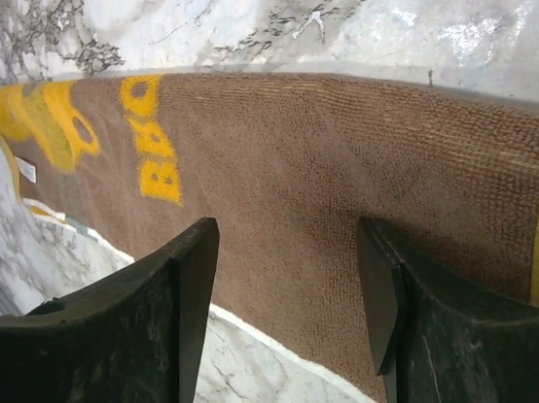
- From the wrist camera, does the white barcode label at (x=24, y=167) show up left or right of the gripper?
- left
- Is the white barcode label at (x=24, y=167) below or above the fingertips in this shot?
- above
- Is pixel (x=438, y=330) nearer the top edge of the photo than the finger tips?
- no
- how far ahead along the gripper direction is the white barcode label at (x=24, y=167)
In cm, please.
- 18.5 cm
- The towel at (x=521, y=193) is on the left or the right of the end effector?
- right
